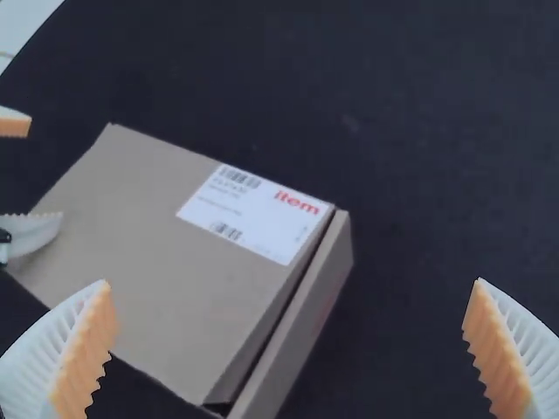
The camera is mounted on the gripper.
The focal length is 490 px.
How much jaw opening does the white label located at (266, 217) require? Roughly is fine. Close to 4 centimetres.
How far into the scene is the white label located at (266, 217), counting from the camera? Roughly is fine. Depth: 26 centimetres.
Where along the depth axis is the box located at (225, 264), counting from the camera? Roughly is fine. Its depth is about 25 centimetres.
